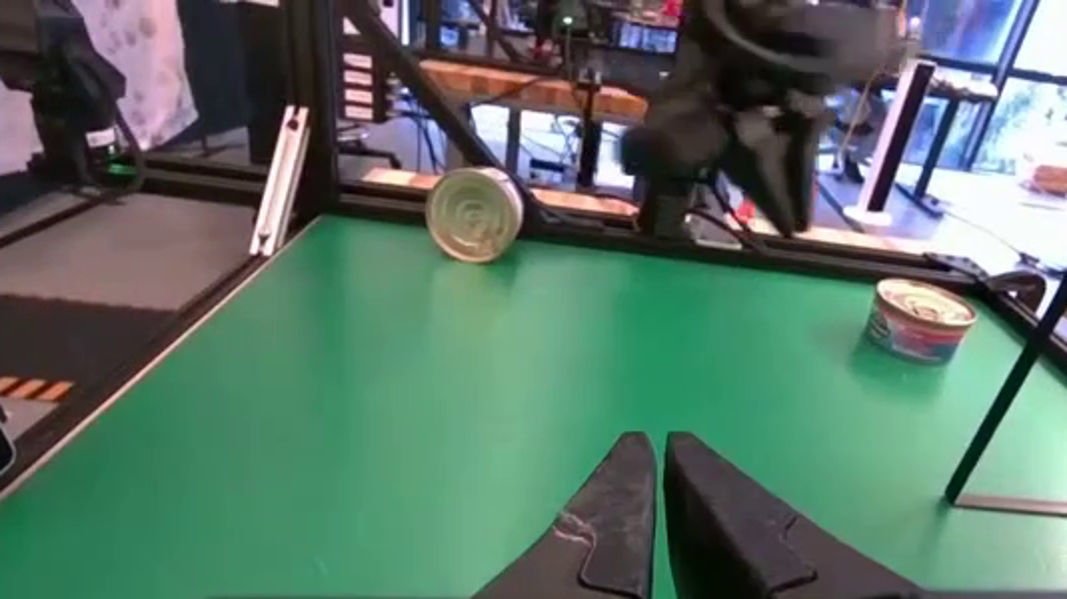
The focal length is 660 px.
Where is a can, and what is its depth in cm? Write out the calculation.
Location: (476, 198)
Edge pixels: (426, 215), (520, 215)
Apparent span = 520 - 426 = 94 px
Real span ~ 8.8 cm
Distance = focal length * real span / apparent span = 660 * 8.8 / 94 = 61.8 cm
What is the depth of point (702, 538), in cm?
8.0
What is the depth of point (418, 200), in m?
0.700
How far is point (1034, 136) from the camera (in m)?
3.903
